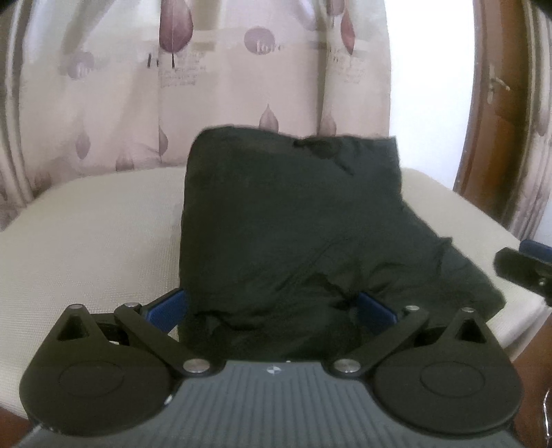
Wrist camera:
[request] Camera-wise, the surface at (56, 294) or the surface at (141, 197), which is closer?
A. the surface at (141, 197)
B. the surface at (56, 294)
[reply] B. the surface at (56, 294)
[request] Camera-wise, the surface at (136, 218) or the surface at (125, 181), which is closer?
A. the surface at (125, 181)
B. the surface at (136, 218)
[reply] B. the surface at (136, 218)
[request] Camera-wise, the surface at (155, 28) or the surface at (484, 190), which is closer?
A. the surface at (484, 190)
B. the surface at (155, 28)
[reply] B. the surface at (155, 28)
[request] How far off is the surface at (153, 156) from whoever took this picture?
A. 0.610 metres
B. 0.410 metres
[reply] A. 0.610 metres
